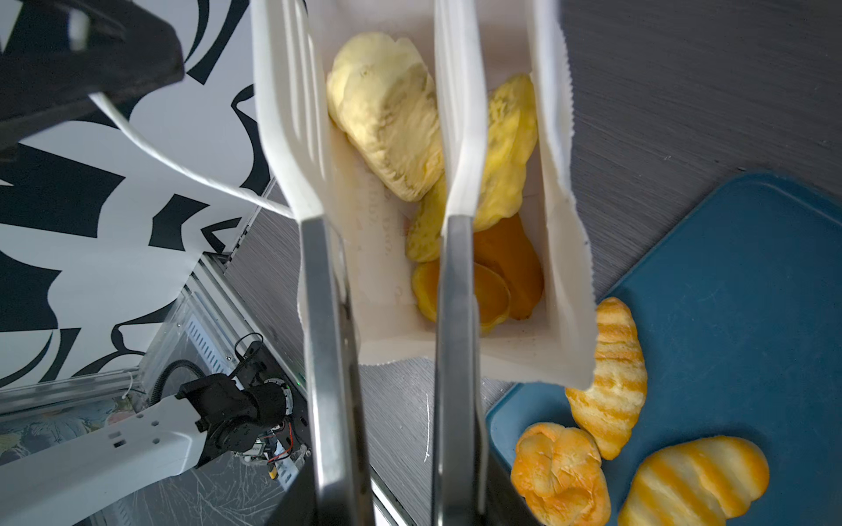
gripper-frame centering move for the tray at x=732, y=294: 12.3 inches to the right, 2.3 inches down
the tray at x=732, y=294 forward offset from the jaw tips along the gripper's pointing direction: 6.7 inches
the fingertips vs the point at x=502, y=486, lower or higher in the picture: higher
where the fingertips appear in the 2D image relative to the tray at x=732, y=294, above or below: below
